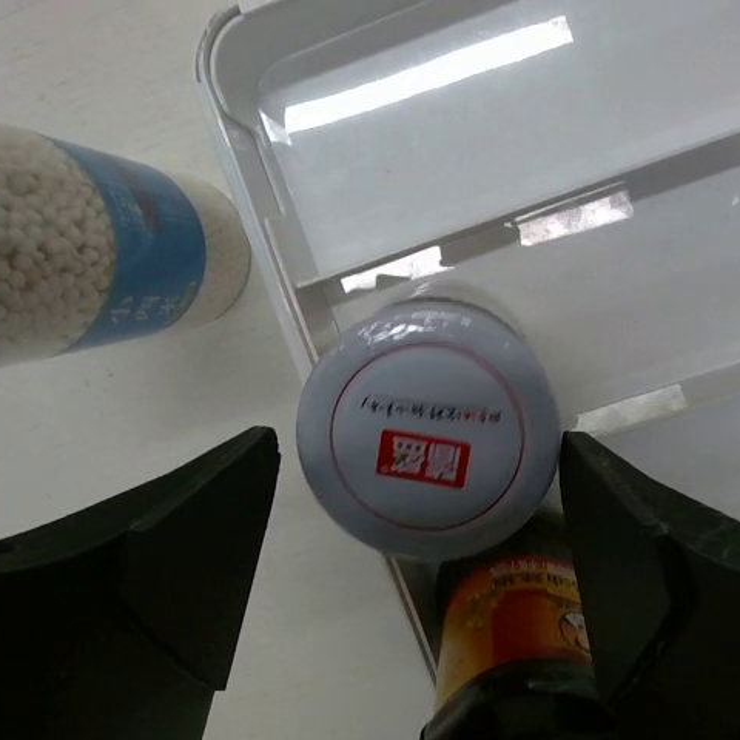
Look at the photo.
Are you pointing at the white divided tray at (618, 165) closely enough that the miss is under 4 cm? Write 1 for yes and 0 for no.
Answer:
0
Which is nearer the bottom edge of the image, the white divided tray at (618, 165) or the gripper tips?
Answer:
the gripper tips
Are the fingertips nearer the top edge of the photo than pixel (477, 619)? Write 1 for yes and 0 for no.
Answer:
1
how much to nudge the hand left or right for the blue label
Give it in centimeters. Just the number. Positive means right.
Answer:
-7.5
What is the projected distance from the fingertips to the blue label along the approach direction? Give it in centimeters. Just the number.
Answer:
5.8
